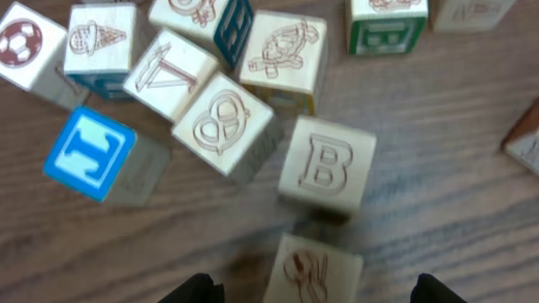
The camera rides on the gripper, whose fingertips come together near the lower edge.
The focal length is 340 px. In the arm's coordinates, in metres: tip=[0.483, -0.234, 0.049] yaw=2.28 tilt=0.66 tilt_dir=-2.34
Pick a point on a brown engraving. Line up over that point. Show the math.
Brown engraving: pixel (311, 282)
Where the gripper would land: (306, 283)
Gap right in the image ≈ 0.002 m
Gap up in the image ≈ -0.001 m
Image right, in the arm's axes = (cos(yaw), sin(yaw)) = (cos(2.28), sin(2.28)) = (-0.651, 0.759)
Image up, in the arm's axes = (-sin(yaw), cos(yaw)) = (-0.759, -0.651)
Move = gap right · image right + gap up · image up = 0.002 · (-0.651, 0.759) + (-0.001) · (-0.759, -0.651) = (-0.001, 0.002) m
Target = tip + move = (0.483, -0.234) + (-0.001, 0.002) = (0.482, -0.232) m
Length of the move = √((-0.001)² + 0.002²) = 0.002 m
Lined up before moving (within 0.02 m)? 0.002 < 0.02, so yes
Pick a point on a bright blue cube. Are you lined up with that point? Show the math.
Bright blue cube: pixel (90, 152)
Where the gripper would land: (306, 283)
Gap right in the image ≈ -0.084 m
Gap up in the image ≈ 0.047 m
Image right, in the arm's axes = (cos(yaw), sin(yaw)) = (cos(2.28), sin(2.28)) = (-0.651, 0.759)
Image up, in the arm's axes = (-sin(yaw), cos(yaw)) = (-0.759, -0.651)
Move = gap right · image right + gap up · image up = -0.084 · (-0.651, 0.759) + 0.047 · (-0.759, -0.651) = (0.019, -0.094) m
Target = tip + move = (0.483, -0.234) + (0.019, -0.094) = (0.502, -0.328) m
Length of the move = √(0.019² + (-0.094)²) = 0.096 m
Lined up (within 0.02 m)? 0.096 ≥ 0.02, so no
